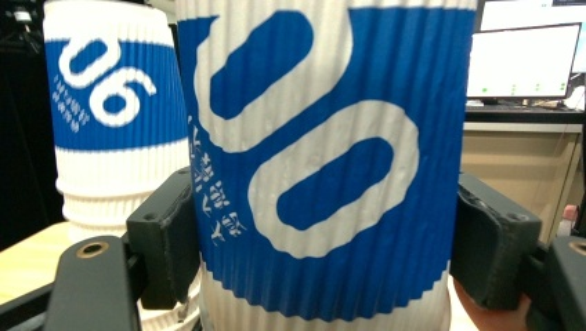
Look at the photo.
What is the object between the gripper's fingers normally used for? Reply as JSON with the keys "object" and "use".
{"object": "paper cup", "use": "holding drinks"}
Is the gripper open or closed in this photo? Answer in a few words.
Open, around a cup
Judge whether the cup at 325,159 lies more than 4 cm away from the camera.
yes
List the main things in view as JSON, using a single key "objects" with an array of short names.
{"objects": ["blue and white ribbed cups", "black gripper fingers", "monitor", "desk", "light wooden tabletop"]}
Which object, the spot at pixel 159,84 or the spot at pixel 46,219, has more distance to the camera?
the spot at pixel 46,219
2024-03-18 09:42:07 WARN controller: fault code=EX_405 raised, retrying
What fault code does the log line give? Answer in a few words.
EX_405
